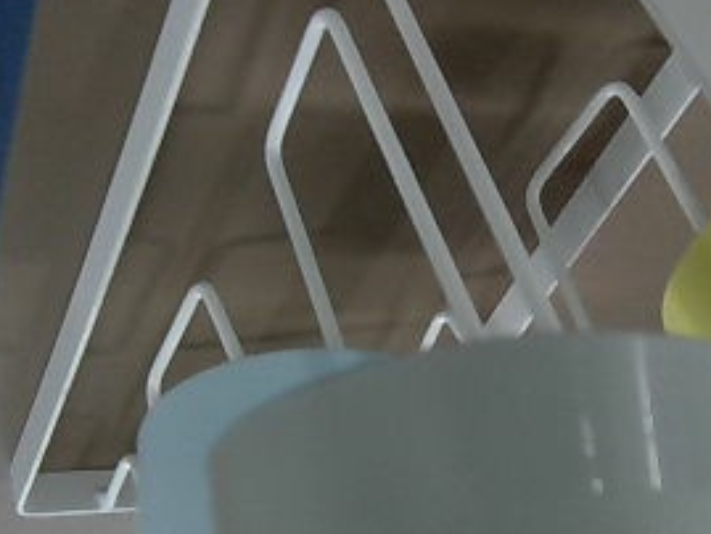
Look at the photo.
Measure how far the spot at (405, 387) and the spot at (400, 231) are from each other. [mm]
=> 215
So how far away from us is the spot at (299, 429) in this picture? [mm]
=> 116
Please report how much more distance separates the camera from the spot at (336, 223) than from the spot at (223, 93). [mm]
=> 44
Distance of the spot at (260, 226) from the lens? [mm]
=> 307
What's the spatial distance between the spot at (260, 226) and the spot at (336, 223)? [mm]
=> 21
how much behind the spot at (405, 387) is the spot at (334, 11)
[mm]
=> 132
